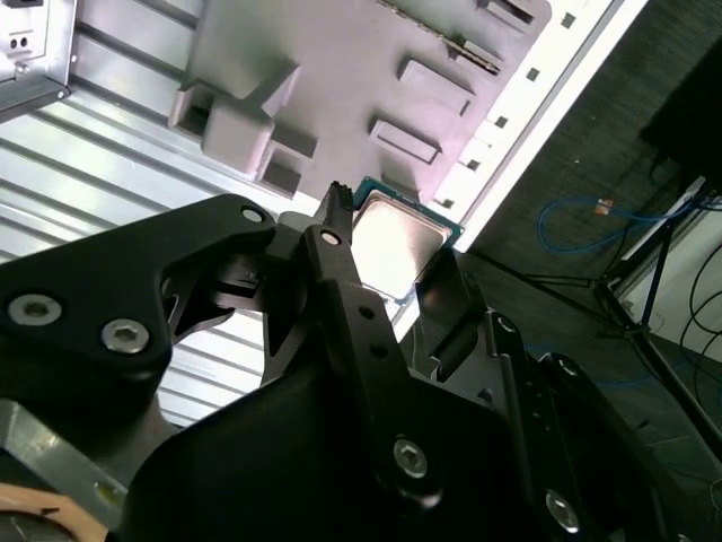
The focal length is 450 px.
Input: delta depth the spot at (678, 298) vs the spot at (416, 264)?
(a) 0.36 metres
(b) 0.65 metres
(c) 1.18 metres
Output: (c) 1.18 metres
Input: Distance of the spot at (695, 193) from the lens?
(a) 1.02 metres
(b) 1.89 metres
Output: (a) 1.02 metres
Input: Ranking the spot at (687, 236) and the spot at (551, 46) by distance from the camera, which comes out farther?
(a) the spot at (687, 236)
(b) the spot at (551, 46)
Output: (a) the spot at (687, 236)
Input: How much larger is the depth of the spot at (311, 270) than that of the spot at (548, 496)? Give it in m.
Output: 0.03 metres
